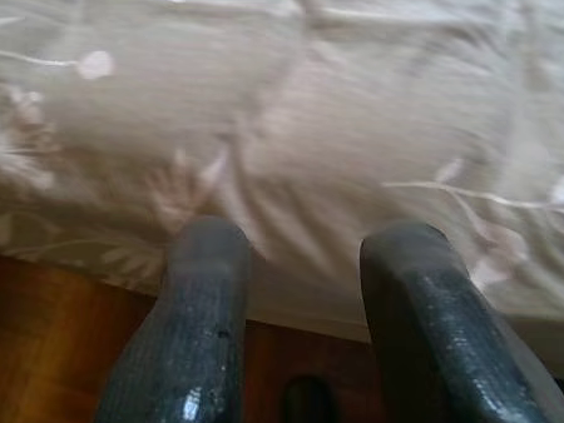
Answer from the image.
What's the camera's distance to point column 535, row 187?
About 0.297m.
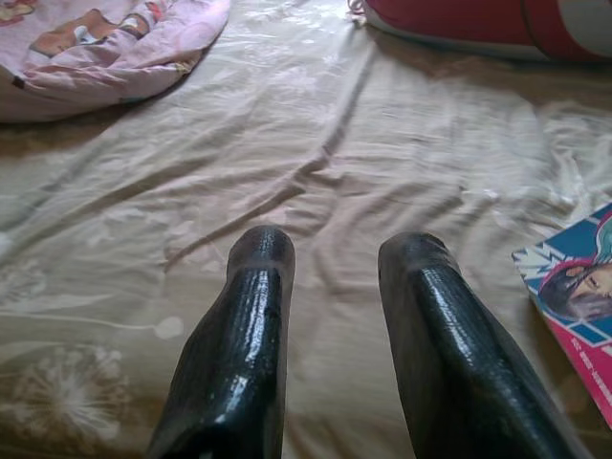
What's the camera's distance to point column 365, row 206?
About 0.413m.
